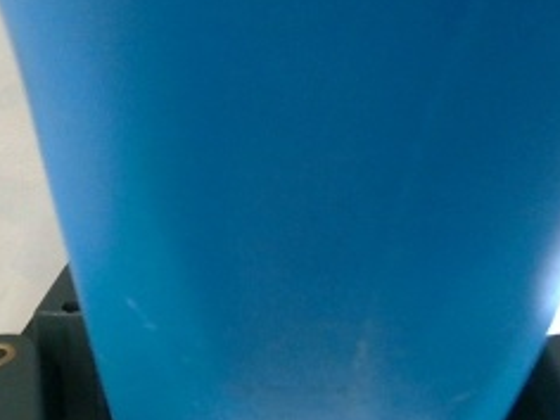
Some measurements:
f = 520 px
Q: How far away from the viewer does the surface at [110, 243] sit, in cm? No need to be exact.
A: Estimated at 5 centimeters.
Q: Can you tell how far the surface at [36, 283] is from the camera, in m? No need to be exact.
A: I'd say 1.11 meters.
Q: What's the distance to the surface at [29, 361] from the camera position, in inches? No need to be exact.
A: It's 3 inches away.
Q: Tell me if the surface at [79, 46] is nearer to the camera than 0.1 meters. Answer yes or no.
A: Yes.
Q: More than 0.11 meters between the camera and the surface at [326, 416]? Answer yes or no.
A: No.
